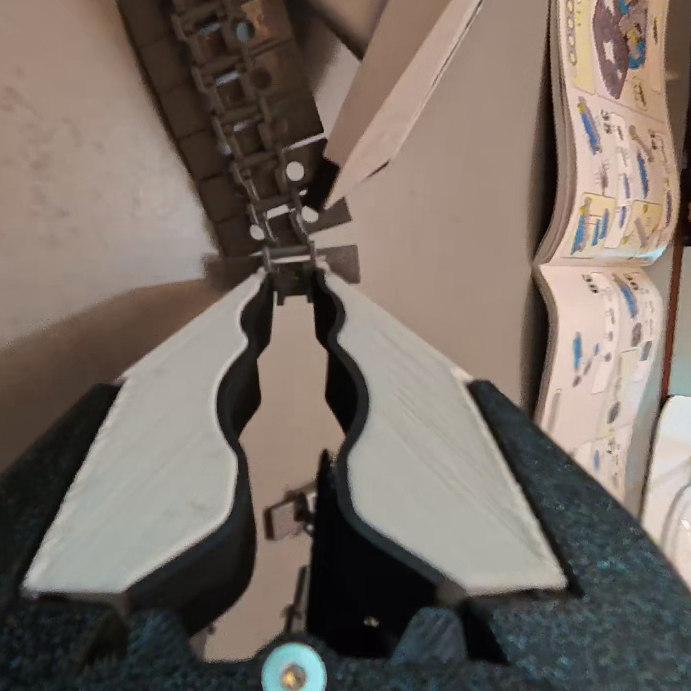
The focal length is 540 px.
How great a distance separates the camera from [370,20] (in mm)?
121

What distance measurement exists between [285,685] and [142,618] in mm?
18

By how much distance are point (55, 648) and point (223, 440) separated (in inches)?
1.33

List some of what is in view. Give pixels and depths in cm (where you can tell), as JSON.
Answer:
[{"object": "single grey link", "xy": [287, 280], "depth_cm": 14.6}, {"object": "open instruction booklet", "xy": [610, 79], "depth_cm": 29.3}, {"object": "grey track chain", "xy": [185, 3]}]

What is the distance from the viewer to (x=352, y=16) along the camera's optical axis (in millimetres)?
121

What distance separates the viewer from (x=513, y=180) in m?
0.257

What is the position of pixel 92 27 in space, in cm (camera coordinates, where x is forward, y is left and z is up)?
(12.5, 6.3, 7.8)

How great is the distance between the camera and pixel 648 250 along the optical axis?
33.7 cm

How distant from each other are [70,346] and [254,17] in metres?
0.093

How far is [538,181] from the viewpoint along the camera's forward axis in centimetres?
27.2

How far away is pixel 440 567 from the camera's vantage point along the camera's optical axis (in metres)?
0.067

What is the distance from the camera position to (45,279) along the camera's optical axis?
12.5 cm

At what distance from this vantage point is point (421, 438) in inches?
3.35

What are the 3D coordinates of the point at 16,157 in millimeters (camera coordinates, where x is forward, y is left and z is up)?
(117, 77, 44)
